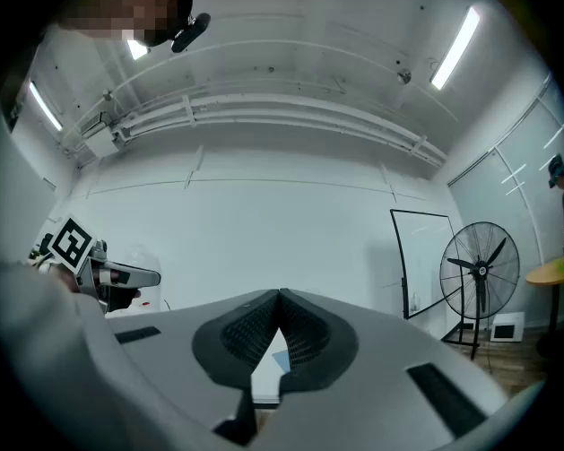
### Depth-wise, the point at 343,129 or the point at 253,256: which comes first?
The point at 253,256.

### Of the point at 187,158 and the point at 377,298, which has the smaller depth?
The point at 377,298.

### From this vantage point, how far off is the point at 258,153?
1.55 m.

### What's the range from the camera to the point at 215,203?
1.25 m.

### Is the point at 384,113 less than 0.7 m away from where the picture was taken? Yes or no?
No.

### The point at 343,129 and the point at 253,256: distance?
1.73 m.

